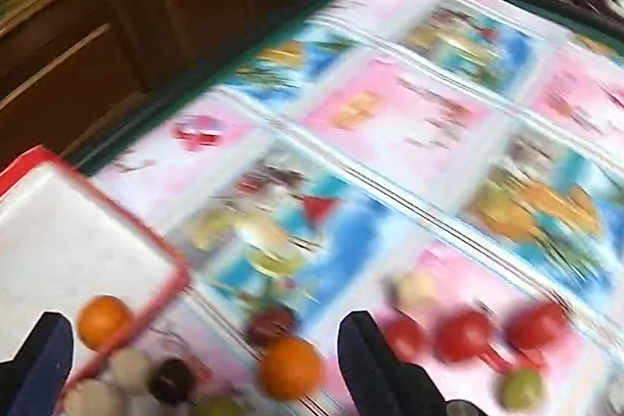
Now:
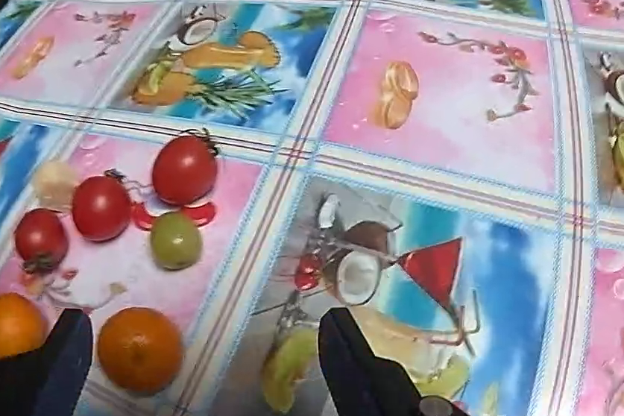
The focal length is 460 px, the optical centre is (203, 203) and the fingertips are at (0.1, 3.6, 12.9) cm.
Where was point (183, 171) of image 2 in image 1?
[545, 333]
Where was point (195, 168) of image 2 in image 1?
[557, 332]
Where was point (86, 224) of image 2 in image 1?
[454, 348]
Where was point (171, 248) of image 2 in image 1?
[524, 399]
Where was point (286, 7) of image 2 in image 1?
[605, 172]
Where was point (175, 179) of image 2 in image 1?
[538, 337]
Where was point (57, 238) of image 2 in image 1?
[416, 349]
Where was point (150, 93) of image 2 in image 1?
[497, 219]
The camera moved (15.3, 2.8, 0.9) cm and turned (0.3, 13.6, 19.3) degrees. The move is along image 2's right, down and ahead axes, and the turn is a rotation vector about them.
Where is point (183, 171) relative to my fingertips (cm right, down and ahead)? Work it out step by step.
Same point in image 1: (545, 333)
Lens distortion: too large to triangulate
Depth ≈ 21.1 cm
Right of the camera = (x - centre x) × depth / focal length = (183 - 203) × 21.1 / 460 = -0.9 cm
Down from the camera = (y - centre y) × depth / focal length = (171 - 203) × 21.1 / 460 = -1.5 cm
Offset = (right, down, depth) - fingertips = (-0.9, -1.5, 21.1) - (0.1, 3.6, 12.9) = (-1.0, -5.1, 8.2) cm
Between the fingers? no
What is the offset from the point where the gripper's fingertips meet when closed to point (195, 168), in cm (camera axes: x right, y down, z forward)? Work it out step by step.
Same point in image 1: (557, 332)
Lens distortion: too large to triangulate
Depth ≈ 21.1 cm
Right of the camera = (x - centre x) × depth / focal length = (195 - 203) × 21.1 / 460 = -0.4 cm
Down from the camera = (y - centre y) × depth / focal length = (168 - 203) × 21.1 / 460 = -1.6 cm
Offset = (right, down, depth) - fingertips = (-0.4, -1.6, 21.1) - (0.1, 3.6, 12.9) = (-0.5, -5.2, 8.2) cm
Between the fingers? no
